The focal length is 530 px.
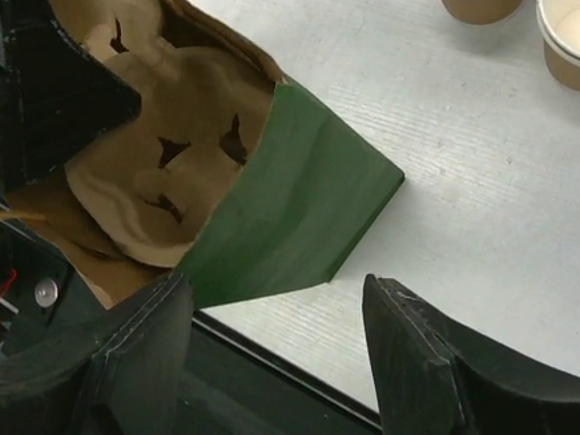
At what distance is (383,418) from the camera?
122mm

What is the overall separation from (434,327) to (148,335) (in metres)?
0.053

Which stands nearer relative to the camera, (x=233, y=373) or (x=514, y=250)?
(x=514, y=250)

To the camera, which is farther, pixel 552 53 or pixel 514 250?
pixel 514 250

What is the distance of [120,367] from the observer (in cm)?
8.4

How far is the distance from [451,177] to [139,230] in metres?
0.265

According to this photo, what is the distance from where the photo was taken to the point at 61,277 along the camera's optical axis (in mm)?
537

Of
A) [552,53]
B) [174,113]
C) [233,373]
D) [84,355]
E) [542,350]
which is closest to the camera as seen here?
[84,355]

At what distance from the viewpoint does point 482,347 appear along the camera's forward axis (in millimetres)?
87

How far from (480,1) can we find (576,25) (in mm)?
82

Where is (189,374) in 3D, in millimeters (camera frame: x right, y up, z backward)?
(-92, -143, -484)

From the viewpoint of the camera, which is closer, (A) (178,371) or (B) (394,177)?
(A) (178,371)

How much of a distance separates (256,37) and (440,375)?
455 mm

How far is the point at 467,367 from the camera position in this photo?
0.077 metres

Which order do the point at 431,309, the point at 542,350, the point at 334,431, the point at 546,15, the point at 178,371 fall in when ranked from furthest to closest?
the point at 334,431
the point at 542,350
the point at 546,15
the point at 178,371
the point at 431,309

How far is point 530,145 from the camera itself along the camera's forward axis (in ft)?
1.305

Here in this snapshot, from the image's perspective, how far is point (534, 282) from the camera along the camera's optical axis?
0.390 m

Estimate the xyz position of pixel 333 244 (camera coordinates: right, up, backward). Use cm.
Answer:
(2.9, -1.7, -35.2)

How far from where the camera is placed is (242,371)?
0.466 metres

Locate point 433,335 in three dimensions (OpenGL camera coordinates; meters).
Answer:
(0.025, -0.020, -0.093)

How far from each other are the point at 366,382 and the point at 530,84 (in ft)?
0.875

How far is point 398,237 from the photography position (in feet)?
1.403

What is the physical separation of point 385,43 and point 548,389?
0.419 meters
